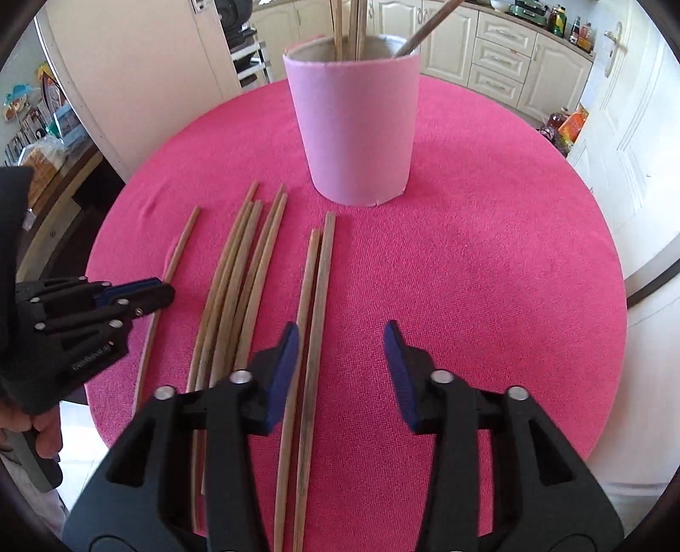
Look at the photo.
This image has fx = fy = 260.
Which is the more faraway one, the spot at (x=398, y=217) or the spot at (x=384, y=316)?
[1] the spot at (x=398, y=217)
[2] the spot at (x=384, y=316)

[1]

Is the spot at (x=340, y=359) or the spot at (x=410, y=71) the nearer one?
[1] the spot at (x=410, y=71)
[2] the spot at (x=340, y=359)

[1]

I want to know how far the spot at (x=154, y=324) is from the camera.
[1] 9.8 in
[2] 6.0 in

[2]

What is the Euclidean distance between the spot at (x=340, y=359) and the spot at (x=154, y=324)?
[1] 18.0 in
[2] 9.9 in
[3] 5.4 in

[3]

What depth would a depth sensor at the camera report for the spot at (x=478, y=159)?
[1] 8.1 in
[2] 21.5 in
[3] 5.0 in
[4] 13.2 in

[1]

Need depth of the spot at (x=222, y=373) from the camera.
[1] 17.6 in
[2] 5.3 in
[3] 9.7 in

[2]

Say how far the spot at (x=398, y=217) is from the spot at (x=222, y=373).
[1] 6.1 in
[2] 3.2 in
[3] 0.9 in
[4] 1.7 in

[1]

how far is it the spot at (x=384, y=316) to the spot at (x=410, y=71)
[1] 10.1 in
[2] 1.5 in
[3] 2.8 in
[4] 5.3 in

[4]

